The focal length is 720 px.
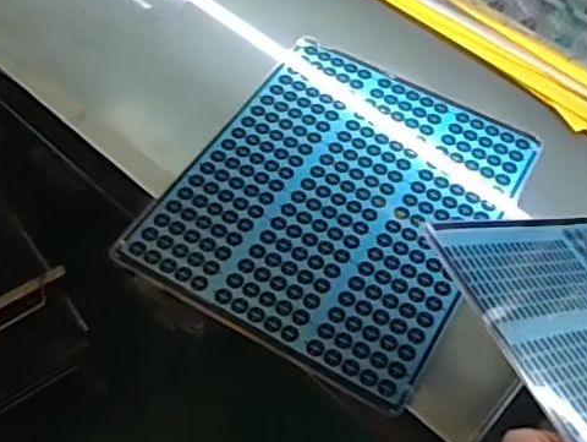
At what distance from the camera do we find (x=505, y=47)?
3.193ft

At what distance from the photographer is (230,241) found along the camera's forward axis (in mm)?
780

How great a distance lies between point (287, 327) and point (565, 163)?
429 millimetres

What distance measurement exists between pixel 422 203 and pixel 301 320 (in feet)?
0.677

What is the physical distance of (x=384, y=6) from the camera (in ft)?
3.433

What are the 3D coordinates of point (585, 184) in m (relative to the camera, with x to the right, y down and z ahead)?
(0.362, -0.046, 0.882)

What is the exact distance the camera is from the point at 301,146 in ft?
2.833

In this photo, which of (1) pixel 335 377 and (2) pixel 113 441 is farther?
(2) pixel 113 441

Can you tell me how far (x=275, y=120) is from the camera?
2.904 ft

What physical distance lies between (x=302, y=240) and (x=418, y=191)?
15.4 centimetres

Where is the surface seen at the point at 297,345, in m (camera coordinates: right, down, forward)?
(0.004, 0.125, 0.716)

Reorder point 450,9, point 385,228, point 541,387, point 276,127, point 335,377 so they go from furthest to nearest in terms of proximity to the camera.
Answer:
1. point 450,9
2. point 276,127
3. point 385,228
4. point 335,377
5. point 541,387

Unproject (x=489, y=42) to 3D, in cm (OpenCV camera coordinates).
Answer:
(26.9, -24.4, 98.0)

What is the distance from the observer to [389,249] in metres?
0.784

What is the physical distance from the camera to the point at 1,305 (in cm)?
104.8

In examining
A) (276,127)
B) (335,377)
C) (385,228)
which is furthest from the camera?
(276,127)

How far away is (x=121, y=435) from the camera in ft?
4.542

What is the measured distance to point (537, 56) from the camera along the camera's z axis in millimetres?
963

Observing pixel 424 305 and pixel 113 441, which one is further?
pixel 113 441

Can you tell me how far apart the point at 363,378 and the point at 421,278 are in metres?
0.133

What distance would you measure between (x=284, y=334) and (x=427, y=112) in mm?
361

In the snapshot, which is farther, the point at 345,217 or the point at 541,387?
the point at 345,217

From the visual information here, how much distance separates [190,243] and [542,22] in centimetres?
59.2
